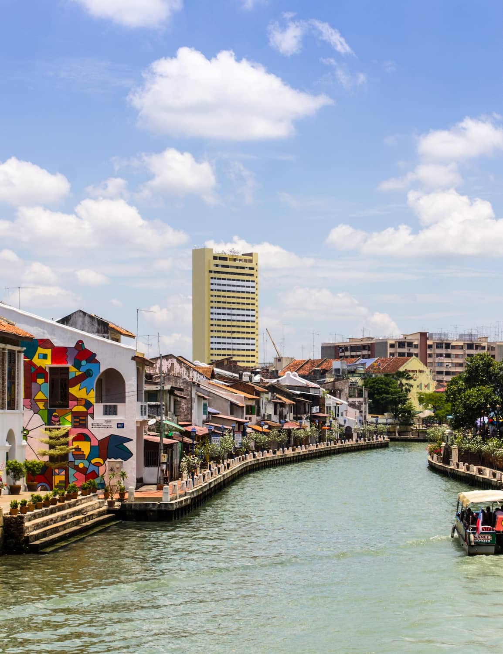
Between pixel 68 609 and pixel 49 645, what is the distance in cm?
311

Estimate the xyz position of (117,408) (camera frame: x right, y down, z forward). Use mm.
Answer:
(-7113, 4328, 49000)

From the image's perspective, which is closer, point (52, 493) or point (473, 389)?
point (52, 493)

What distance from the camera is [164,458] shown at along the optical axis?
5291cm

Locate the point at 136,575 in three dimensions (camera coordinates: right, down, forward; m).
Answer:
(-3.92, 8.45, 31.28)

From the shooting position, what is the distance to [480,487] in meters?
62.5

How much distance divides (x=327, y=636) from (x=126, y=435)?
1024 inches

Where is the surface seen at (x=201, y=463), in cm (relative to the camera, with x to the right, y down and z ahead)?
(-364, 997, 6712)

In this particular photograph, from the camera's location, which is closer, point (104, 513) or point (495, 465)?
point (104, 513)

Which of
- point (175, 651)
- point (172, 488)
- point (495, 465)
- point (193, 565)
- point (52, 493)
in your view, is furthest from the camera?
point (495, 465)

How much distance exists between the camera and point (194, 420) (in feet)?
248

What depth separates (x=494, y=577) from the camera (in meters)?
31.1

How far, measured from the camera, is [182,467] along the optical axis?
189ft

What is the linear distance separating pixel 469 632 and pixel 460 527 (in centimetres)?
1307

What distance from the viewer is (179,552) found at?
36.0m

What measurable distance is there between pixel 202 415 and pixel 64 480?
31105 millimetres

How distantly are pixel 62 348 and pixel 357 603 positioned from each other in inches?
1030

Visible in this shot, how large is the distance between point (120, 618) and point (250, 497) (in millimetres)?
31423

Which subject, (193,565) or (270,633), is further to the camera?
(193,565)

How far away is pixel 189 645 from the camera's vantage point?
23734mm

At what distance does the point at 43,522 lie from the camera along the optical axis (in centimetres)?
3572

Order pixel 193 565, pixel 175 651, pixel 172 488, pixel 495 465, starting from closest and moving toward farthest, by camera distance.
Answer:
pixel 175 651, pixel 193 565, pixel 172 488, pixel 495 465

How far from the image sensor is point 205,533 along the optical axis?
40.8 metres
